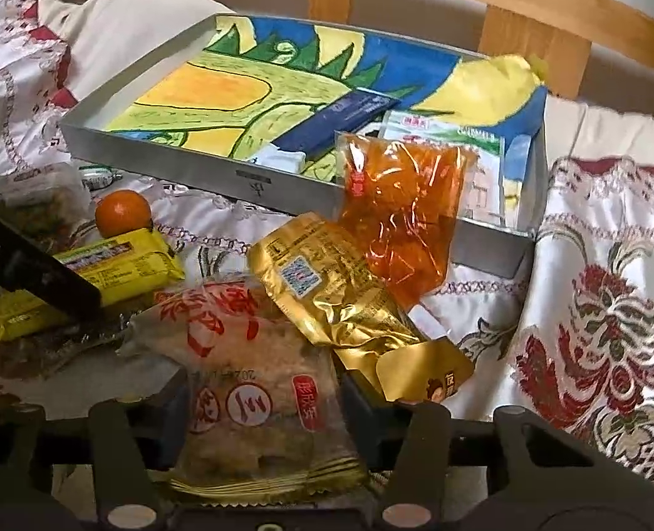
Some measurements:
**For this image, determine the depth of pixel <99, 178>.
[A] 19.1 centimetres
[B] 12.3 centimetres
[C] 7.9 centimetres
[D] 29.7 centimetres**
[D] 29.7 centimetres

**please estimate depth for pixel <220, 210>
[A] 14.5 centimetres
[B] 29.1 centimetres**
[B] 29.1 centimetres

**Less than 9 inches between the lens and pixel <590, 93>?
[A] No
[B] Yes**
[A] No

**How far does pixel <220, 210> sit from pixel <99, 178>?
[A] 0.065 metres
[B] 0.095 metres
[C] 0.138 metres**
[B] 0.095 metres

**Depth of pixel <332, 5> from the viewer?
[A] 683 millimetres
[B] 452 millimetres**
[B] 452 millimetres

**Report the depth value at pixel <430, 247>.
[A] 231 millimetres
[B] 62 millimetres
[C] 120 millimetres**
[A] 231 millimetres

